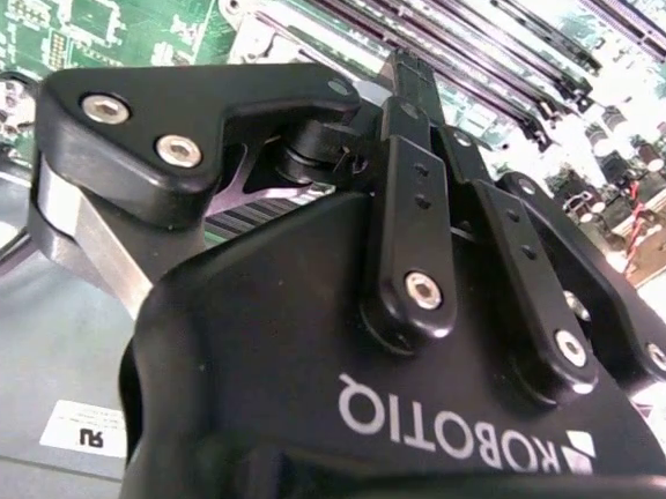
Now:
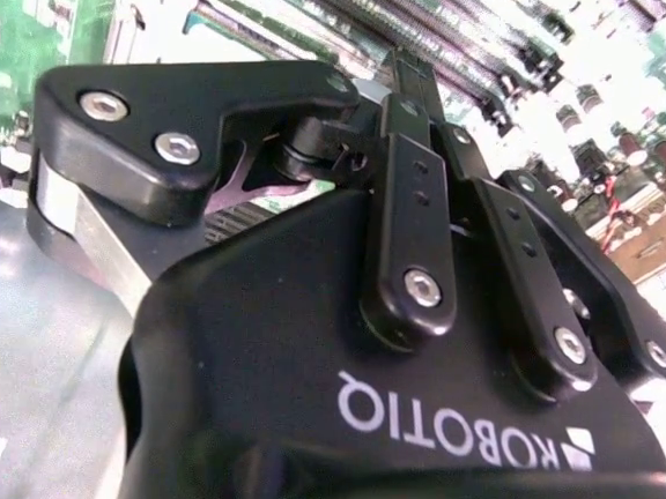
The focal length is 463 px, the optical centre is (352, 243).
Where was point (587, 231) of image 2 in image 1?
[615, 229]
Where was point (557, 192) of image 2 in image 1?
[588, 196]
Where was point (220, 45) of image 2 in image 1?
hidden
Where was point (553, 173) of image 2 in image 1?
[583, 180]
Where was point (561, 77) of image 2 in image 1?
[592, 102]
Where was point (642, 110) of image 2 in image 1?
[658, 125]
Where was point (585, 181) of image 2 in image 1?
[611, 186]
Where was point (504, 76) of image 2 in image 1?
[543, 102]
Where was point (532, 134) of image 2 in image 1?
[567, 149]
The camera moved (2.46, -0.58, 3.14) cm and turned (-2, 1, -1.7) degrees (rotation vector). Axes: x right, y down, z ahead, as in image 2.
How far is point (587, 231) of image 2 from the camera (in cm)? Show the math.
Match in image 1: (615, 229)
Lens distortion: small
Without the rotation = (615, 229) rotated by (2, -1, 1.7) degrees = (605, 221)
Parallax in x = 605 − 587 = 18 px
Pixels from centre = 605 − 352 = 253 px
Depth = (focal length × move right − pixels from centre × move ahead) / parallax = (463 × 2.46 − 253 × 3.14) / 18 = (1138.98 − 794.42) / 18 = 344.56 / 18 = 19.1 cm
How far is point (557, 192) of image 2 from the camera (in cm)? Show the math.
Match in image 1: (588, 196)
Lens distortion: small
Without the rotation = (588, 196) rotated by (2, -1, 1.7) degrees = (580, 187)
Parallax in x = 580 − 557 = 23 px
Pixels from centre = 580 − 352 = 228 px
Depth = (focal length × move right − pixels from centre × move ahead) / parallax = (463 × 2.46 − 228 × 3.14) / 23 = (1138.98 − 715.92) / 23 = 423.06 / 23 = 18.4 cm
